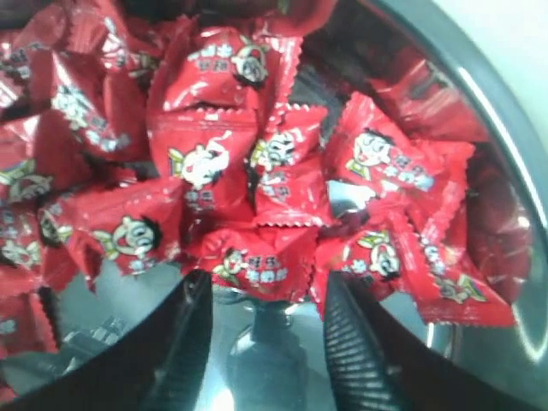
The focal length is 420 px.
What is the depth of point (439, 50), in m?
0.10
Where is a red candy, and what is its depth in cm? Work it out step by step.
Pixel: (258, 261)
Edges: (198, 264), (312, 264)
Size in the image = 312 − 198 = 114 px
Real size ≈ 3.4 cm
Distance from the camera = focal length × real size / size in the image = 420 × 3.4 / 114 = 12.5 cm
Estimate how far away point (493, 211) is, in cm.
11.5
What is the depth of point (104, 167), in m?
0.13
